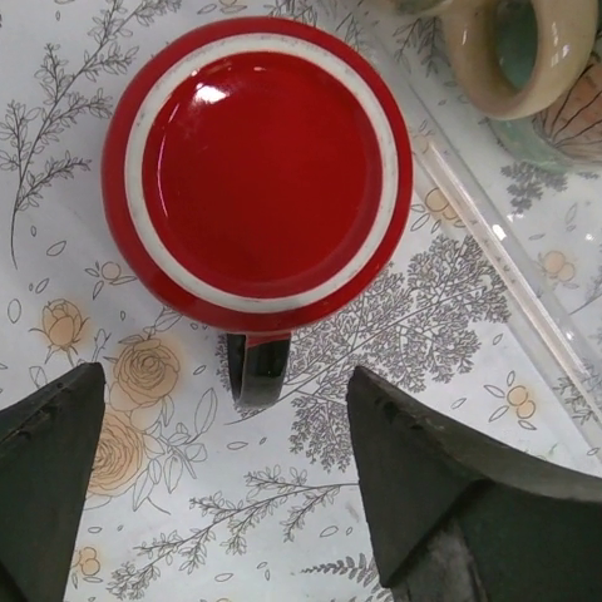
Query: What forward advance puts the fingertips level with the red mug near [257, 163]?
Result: 3.4cm
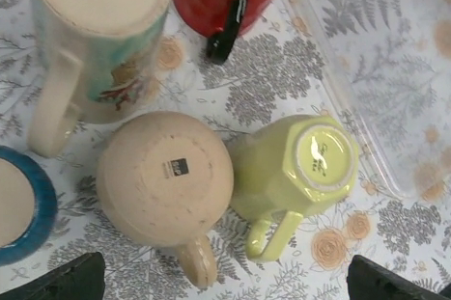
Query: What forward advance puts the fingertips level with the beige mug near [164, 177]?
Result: 11.1cm
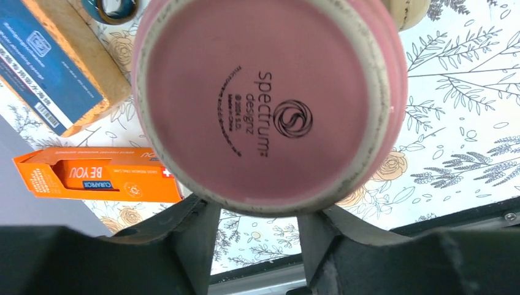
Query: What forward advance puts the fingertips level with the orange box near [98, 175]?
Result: 4.7cm
